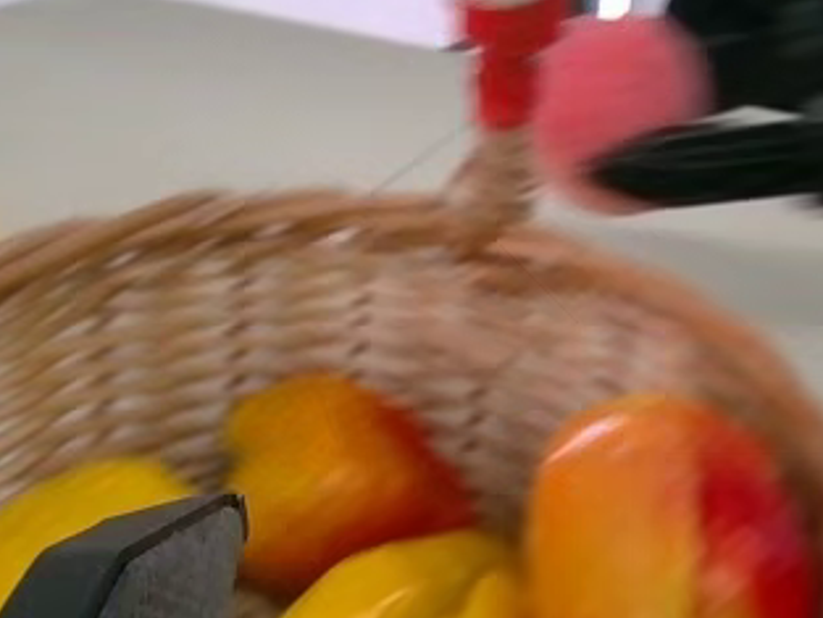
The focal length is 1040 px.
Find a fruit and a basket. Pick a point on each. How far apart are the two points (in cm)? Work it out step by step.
Fruit: pixel (674, 582), depth ≈ 16.9 cm
Basket: pixel (90, 340), depth ≈ 24.1 cm
Gap in the image plane ≈ 13.2 cm
Depth gap = 24.1 - 16.9 = 7.2 cm
Distance = √(gap in the image plane² + depth gap²) = √(13.2² + 7.2²) = 15.0 cm
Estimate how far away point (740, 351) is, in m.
0.222
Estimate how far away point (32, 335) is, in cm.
22.9
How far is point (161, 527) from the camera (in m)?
0.087
